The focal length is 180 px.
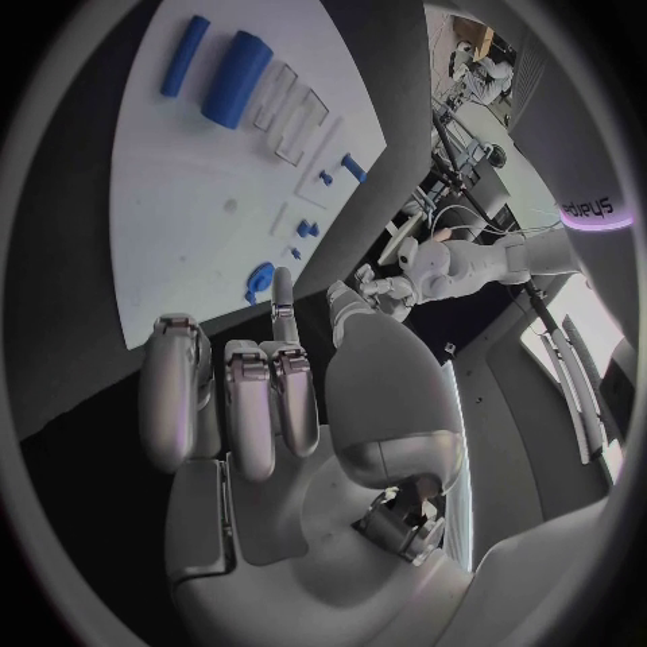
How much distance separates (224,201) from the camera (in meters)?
0.171

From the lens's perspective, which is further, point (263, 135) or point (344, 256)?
point (344, 256)

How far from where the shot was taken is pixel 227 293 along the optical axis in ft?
0.968

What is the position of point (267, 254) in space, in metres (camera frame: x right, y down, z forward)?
(-0.092, -0.098, 0.304)

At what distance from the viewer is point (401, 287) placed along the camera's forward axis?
38.5cm

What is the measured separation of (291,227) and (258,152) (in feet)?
0.462

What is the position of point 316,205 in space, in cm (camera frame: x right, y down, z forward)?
(-0.6, -16.6, 29.3)

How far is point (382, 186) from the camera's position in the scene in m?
0.416

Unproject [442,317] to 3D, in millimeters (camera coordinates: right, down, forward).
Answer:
(1748, -63, 2214)

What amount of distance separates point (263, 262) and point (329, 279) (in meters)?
0.411

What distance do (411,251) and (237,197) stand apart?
347 mm

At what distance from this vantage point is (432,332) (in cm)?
228.7

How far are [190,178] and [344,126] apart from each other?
20.0cm

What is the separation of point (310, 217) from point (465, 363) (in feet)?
8.763

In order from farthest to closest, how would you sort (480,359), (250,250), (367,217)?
(480,359)
(367,217)
(250,250)

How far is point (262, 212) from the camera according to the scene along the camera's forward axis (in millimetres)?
226

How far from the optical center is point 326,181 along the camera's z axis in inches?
9.12

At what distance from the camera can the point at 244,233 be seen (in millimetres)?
231

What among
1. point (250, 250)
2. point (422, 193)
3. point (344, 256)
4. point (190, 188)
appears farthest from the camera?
point (422, 193)

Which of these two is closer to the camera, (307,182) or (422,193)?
(307,182)

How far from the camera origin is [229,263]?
249mm

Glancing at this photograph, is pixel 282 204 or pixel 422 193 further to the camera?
pixel 422 193

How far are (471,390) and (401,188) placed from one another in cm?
210.2
